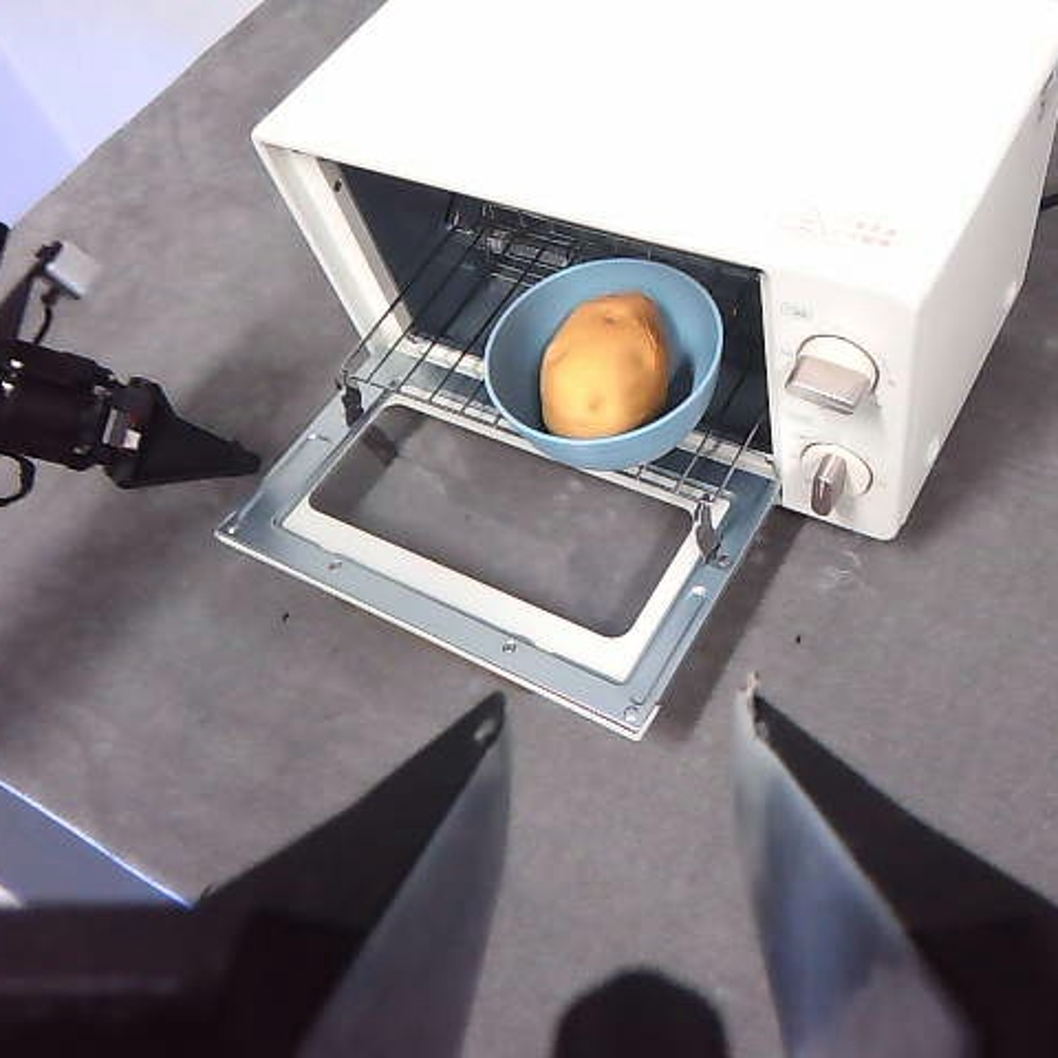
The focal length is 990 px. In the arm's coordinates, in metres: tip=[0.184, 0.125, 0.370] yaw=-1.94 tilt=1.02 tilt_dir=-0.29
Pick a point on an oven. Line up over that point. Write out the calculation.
Oven: pixel (785, 111)
Going straight down, the gripper lands: below the picture
Error right in the picture ≈ 0.056 m
Error up in the picture ≈ 0.360 m
Picture right, in the arm's axes = (cos(yaw), sin(yaw)) = (cos(-1.94), sin(-1.94)) = (-0.361, -0.933)
Picture up, in the arm's axes = (-sin(yaw), cos(yaw)) = (0.933, -0.361)
Move = error right × picture right + error up × picture up = 0.056 × (-0.361, -0.933) + 0.360 × (0.933, -0.361) = (0.316, -0.182) m
New position = tip + move = (0.184, 0.125) + (0.316, -0.182) = (0.500, -0.057) m
Length of the move = √(0.316² + (-0.182)²) = 0.365 m
Lined up before the move (within 0.02 m)? 0.365 ≥ 0.02, so no
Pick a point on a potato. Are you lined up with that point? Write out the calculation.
Potato: pixel (607, 366)
Going straight down, the gripper lands: below the picture
Error right in the picture ≈ -0.033 m
Error up in the picture ≈ 0.287 m
Picture right, in the arm's axes = (cos(yaw), sin(yaw)) = (cos(-1.94), sin(-1.94)) = (-0.361, -0.933)
Picture up, in the arm's axes = (-sin(yaw), cos(yaw)) = (0.933, -0.361)
Move = error right × picture right + error up × picture up = -0.033 × (-0.361, -0.933) + 0.287 × (0.933, -0.361) = (0.280, -0.073) m
New position = tip + move = (0.184, 0.125) + (0.280, -0.073) = (0.464, 0.052) m
Length of the move = √(0.280² + (-0.073)²) = 0.289 m
Lined up (within 0.02 m)? 0.289 ≥ 0.02, so no
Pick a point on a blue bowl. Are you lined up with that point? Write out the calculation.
Blue bowl: pixel (525, 353)
Going straight down, the gripper lands: below the picture
Error right in the picture ≈ -0.078 m
Error up in the picture ≈ 0.321 m
Picture right, in the arm's axes = (cos(yaw), sin(yaw)) = (cos(-1.94), sin(-1.94)) = (-0.361, -0.933)
Picture up, in the arm's axes = (-sin(yaw), cos(yaw)) = (0.933, -0.361)
Move = error right × picture right + error up × picture up = -0.078 × (-0.361, -0.933) + 0.321 × (0.933, -0.361) = (0.328, -0.043) m
New position = tip + move = (0.184, 0.125) + (0.328, -0.043) = (0.512, 0.082) m
Length of the move = √(0.328² + (-0.043)²) = 0.331 m
Lined up (within 0.02 m)? 0.331 ≥ 0.02, so no
